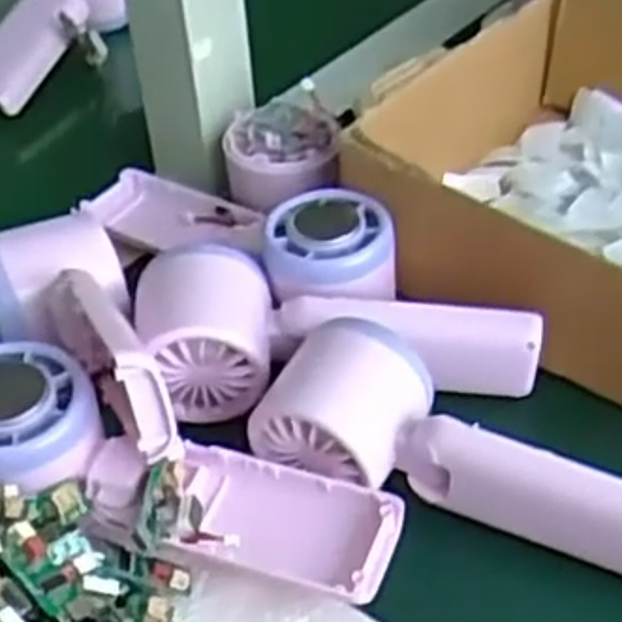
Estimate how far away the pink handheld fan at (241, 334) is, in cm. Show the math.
Opposite edges: (136, 331), (542, 331)
Actual span ≈ 16.9 cm
Span in the image = 542 − 136 = 406 px
Focal length ≈ 1070 px
Depth = focal length × actual span / span in the image = 1070 × 16.9 / 406 = 44.5 cm
